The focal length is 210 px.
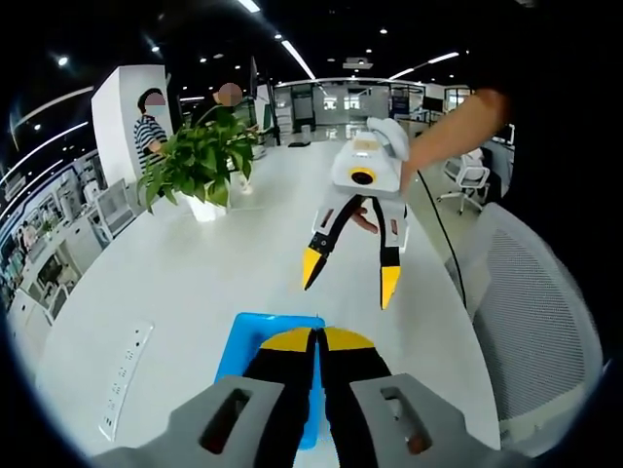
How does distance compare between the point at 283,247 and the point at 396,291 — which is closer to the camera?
the point at 396,291

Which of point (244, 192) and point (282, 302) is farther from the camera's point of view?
point (244, 192)

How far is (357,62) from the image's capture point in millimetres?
3848

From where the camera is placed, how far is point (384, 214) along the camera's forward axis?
0.228 m

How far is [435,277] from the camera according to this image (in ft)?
1.101

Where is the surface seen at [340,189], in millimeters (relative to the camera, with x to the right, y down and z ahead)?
(30, -55, 245)

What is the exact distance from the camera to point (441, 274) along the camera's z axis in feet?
1.110

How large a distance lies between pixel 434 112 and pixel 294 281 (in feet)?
17.027

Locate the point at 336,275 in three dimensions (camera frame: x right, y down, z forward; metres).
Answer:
(0.039, 0.075, 0.373)

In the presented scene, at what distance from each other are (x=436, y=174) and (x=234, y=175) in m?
3.160

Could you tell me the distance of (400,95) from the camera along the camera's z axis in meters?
4.330

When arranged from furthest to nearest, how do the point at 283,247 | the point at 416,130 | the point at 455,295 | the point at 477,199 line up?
the point at 416,130, the point at 477,199, the point at 283,247, the point at 455,295

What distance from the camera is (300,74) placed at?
4405 mm

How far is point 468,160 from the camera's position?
4.889ft

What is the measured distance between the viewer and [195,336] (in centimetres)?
27.2

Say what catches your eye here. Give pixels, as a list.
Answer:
- grey mesh office chair [535, 323]

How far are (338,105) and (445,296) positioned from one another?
5897 mm

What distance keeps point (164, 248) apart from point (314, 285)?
480 millimetres
